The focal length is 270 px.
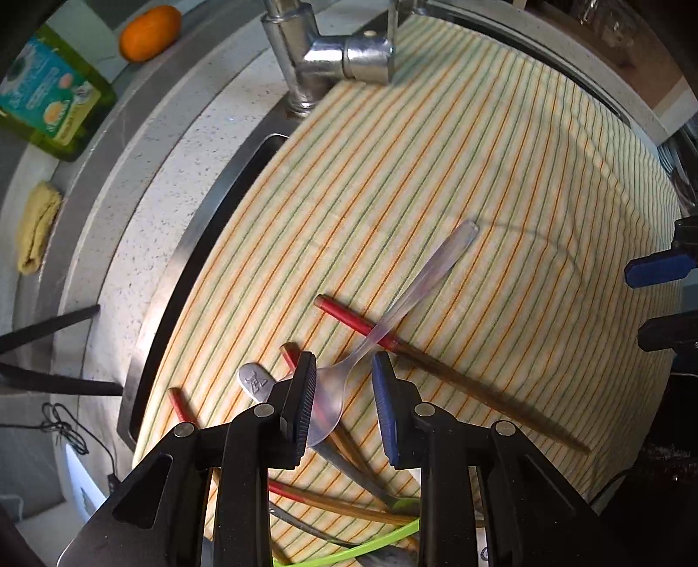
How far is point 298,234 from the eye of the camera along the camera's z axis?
0.148 meters

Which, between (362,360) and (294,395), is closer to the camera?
(294,395)

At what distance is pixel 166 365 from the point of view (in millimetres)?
145

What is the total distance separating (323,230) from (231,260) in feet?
0.191

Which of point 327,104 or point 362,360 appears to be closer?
point 362,360

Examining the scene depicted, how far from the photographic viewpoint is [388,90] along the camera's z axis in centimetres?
15.4

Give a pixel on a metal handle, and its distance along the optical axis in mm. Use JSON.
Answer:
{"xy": [255, 379], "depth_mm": 140}

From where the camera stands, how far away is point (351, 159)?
14.9 cm

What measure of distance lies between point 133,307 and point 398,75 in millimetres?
313

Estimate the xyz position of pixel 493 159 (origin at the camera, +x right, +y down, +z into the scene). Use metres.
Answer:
(0.095, -0.083, 0.137)

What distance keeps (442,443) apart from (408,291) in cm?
8.5

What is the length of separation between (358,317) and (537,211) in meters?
0.129

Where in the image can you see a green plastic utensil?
(349, 552)

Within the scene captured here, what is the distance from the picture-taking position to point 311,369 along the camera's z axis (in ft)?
0.350

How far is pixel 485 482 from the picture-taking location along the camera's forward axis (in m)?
0.052

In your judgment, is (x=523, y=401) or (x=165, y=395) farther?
(x=165, y=395)

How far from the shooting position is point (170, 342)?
0.482ft

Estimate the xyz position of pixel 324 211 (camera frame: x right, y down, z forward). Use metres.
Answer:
(-0.011, -0.044, 0.147)

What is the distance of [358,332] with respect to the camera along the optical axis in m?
0.138
